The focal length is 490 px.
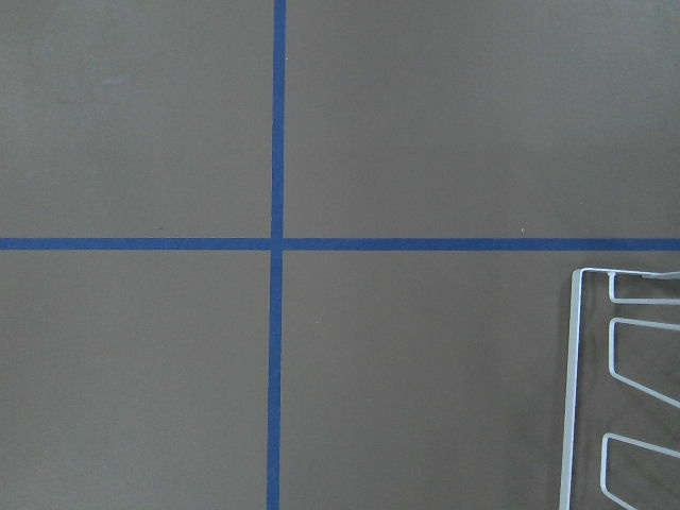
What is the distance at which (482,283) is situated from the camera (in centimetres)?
40.4

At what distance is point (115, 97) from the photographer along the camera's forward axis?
16.99 inches

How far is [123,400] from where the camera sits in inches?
15.98

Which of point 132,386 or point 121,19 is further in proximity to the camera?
point 121,19

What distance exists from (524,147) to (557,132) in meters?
0.03

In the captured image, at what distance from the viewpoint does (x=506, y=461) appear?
0.39 m

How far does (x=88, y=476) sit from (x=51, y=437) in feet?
0.15

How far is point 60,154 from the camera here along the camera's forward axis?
0.43 metres

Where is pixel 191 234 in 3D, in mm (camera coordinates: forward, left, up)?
(417, 125, 19)

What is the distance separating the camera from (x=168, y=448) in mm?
401

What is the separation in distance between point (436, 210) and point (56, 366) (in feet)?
1.12

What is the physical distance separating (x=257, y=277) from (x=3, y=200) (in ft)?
0.77

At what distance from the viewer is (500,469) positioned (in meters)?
0.39

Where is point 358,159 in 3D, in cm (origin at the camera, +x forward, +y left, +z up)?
(41.9, -1.6, 8.3)

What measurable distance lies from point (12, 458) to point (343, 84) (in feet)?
1.37

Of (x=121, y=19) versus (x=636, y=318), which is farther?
(x=121, y=19)

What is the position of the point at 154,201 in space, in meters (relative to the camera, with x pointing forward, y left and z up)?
(0.421, 0.158, 0.048)

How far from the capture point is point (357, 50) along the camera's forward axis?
42.8 centimetres

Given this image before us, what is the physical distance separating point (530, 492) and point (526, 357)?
0.344 feet

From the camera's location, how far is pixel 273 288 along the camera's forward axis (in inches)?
16.18
